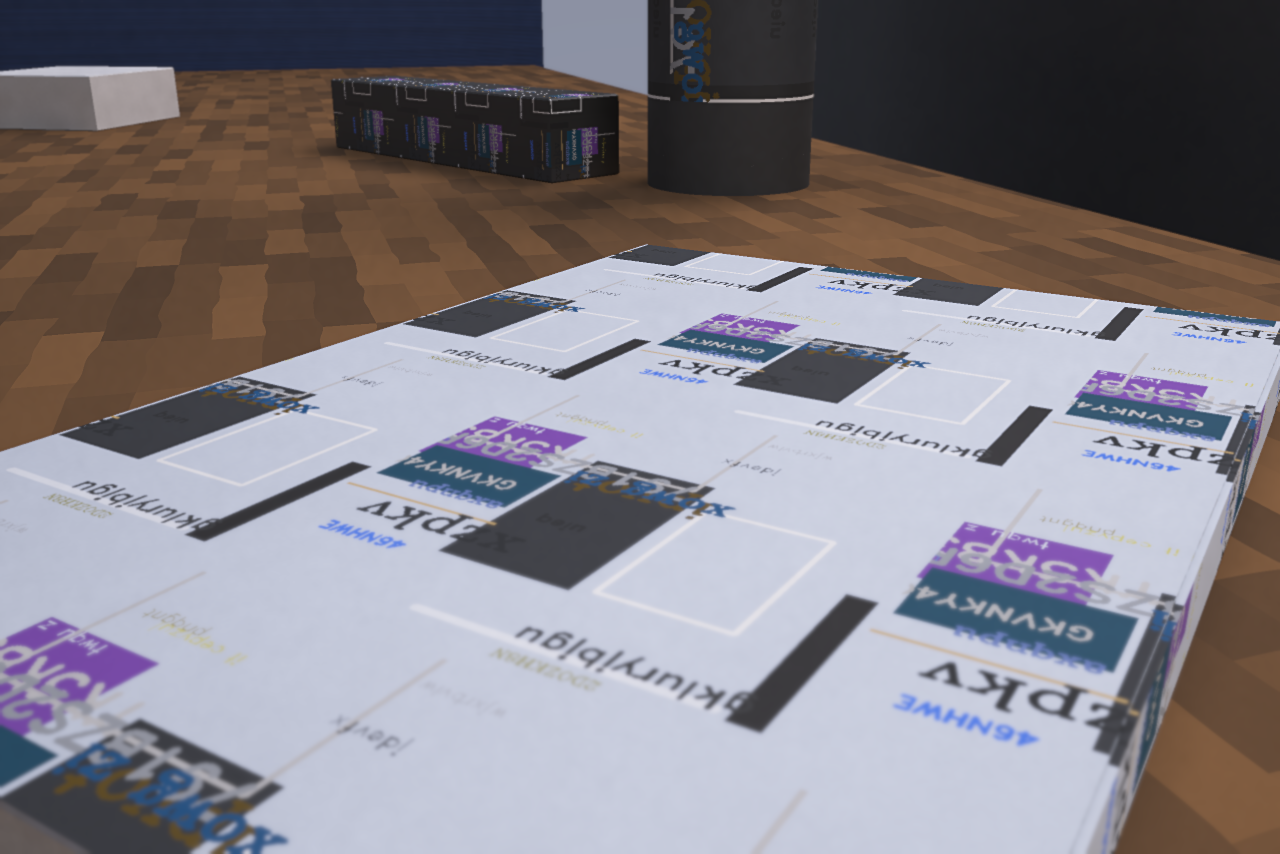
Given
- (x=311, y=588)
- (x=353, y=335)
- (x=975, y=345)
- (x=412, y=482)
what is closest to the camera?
(x=311, y=588)

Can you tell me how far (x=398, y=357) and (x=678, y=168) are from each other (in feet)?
1.03

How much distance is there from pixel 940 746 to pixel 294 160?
594 millimetres

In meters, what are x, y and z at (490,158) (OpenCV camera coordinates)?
(-0.074, -0.133, 0.587)

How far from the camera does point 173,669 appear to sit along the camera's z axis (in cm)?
12.7

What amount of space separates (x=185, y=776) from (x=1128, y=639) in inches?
3.92

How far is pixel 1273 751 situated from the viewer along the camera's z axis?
139 millimetres

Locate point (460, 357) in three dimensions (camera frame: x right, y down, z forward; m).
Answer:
(-0.036, -0.014, 0.235)

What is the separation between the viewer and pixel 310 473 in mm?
178

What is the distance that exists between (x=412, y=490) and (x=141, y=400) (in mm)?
118

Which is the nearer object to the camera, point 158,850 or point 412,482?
point 158,850

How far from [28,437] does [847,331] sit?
17.0 centimetres

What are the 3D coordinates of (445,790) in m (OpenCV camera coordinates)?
(-0.018, 0.033, 0.107)

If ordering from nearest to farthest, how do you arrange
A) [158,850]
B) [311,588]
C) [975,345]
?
[158,850], [311,588], [975,345]

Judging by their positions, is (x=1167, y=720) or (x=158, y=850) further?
(x=1167, y=720)

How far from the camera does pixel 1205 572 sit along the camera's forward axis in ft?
0.53

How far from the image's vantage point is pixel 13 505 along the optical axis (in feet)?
0.55

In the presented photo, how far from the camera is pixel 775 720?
117 mm

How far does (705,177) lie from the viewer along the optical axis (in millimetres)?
522

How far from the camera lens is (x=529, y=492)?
6.75 inches

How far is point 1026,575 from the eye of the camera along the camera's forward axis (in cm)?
14.7

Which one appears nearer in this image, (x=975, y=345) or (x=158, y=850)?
(x=158, y=850)

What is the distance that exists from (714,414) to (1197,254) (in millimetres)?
274
